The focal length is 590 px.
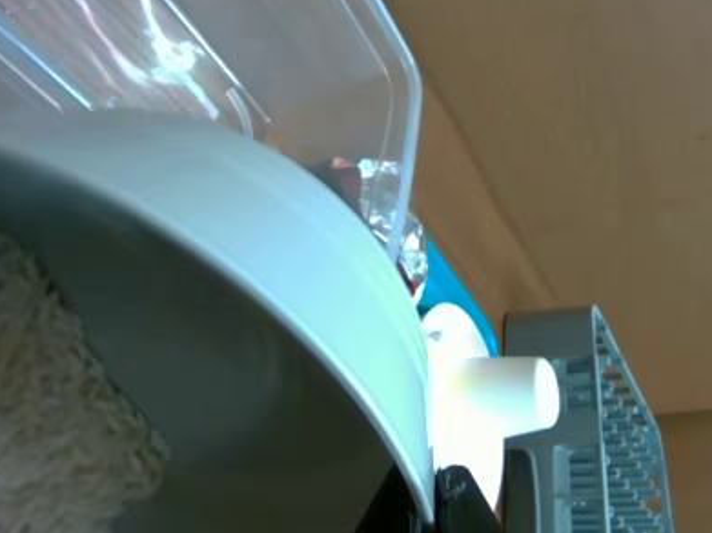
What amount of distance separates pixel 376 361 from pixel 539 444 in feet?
1.855

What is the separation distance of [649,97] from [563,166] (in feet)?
0.417

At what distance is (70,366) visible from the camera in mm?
134

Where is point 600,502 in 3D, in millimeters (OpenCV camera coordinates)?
(230, 224, 528)

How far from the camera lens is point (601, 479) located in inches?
21.21

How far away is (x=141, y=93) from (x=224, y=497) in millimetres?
219

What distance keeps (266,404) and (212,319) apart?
2.4cm

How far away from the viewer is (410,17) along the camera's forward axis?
0.574 m

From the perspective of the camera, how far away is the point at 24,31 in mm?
257

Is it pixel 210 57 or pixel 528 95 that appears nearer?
pixel 210 57

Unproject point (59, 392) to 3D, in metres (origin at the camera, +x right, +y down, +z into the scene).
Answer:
(-0.063, 0.027, 0.134)

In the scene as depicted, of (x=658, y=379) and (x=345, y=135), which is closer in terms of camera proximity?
(x=345, y=135)

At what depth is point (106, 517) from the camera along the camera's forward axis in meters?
0.139

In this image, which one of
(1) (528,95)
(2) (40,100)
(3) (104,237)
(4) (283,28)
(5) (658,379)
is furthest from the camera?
(5) (658,379)

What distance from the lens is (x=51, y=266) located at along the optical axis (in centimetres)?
12.6

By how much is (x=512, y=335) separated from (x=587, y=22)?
1.109 feet

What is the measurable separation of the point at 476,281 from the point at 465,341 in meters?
0.133

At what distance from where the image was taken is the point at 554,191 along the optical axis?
0.720 m

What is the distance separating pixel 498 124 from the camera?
2.148 ft

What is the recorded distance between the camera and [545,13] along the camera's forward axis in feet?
1.773

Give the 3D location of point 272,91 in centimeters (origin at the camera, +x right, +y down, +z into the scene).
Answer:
(-4.8, -10.4, 36.2)

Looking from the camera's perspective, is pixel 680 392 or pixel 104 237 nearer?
pixel 104 237

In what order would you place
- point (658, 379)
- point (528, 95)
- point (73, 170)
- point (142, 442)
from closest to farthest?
point (73, 170) → point (142, 442) → point (528, 95) → point (658, 379)
